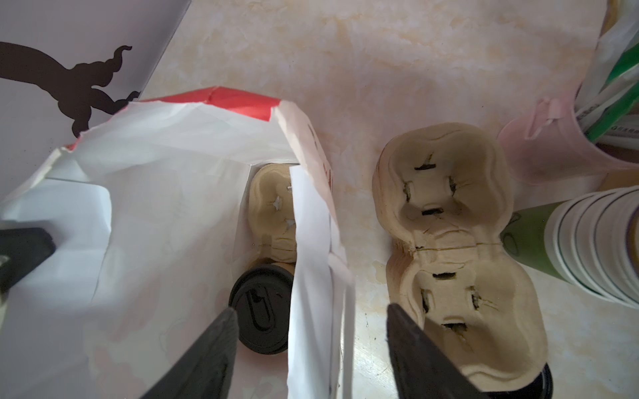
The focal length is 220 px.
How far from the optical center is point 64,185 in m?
0.122

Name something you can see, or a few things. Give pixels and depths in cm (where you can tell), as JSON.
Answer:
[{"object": "lidded cup", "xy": [260, 307], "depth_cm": 24.2}, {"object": "carrier", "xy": [273, 207]}]

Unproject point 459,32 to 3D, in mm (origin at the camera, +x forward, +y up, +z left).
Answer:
(341, 228, -227)

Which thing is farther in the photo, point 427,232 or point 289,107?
point 427,232

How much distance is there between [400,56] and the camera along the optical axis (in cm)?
35.4

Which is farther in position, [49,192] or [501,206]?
[501,206]

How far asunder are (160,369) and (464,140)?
0.321m

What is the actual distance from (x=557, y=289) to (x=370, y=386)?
0.876ft

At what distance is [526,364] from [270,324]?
8.87 inches

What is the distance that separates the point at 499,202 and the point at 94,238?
314 millimetres

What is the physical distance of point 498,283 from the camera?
0.204m

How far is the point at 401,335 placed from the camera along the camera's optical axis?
83 mm

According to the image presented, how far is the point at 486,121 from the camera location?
320mm

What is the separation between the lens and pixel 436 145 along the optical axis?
22.6 cm

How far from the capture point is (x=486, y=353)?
0.197m

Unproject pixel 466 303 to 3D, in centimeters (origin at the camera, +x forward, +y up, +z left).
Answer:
(22.3, -10.4, -15.5)

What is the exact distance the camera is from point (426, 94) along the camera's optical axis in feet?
1.116

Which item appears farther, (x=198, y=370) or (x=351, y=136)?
(x=351, y=136)
